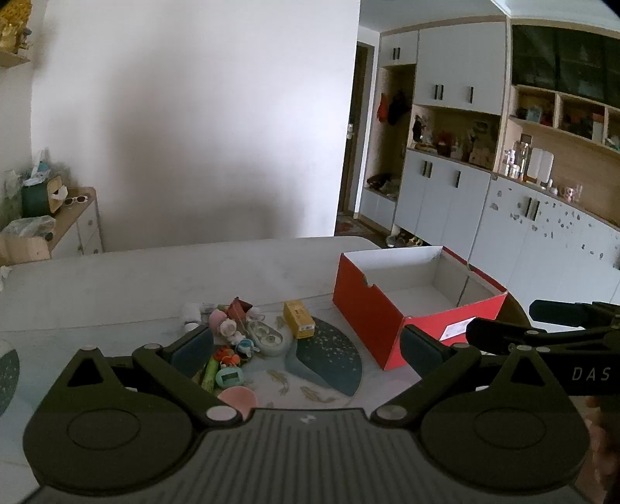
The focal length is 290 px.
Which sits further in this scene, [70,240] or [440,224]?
[440,224]

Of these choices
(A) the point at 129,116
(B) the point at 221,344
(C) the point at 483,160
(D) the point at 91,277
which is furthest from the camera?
(C) the point at 483,160

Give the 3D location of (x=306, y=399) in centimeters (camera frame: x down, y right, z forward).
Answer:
(20.0, 0.0, 37.9)

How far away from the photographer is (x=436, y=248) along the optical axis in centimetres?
61.3

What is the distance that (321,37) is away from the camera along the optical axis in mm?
1126

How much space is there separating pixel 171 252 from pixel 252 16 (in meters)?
1.114

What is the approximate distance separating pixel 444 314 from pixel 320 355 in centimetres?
20.5

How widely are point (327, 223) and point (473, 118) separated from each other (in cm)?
174.6

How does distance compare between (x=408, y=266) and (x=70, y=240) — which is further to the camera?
(x=70, y=240)

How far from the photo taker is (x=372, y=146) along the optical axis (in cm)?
302.5

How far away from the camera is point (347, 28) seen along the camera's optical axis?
114.2cm

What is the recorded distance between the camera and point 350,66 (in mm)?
1256

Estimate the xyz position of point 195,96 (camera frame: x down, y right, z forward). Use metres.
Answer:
(-0.701, -0.483, 1.054)

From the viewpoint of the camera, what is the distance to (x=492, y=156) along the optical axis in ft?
5.992

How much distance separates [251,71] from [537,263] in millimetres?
2038

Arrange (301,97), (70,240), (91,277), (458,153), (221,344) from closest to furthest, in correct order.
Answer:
(221,344)
(91,277)
(70,240)
(301,97)
(458,153)

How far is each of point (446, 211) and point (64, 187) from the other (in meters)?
2.531

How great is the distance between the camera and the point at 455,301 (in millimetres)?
581

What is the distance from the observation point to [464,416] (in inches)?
2.04

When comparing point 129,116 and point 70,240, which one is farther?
point 129,116

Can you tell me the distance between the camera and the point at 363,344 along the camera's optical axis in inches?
18.82

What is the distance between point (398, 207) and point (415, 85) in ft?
4.038

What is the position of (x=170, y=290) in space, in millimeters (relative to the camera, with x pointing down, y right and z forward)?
(70, -293, 576)
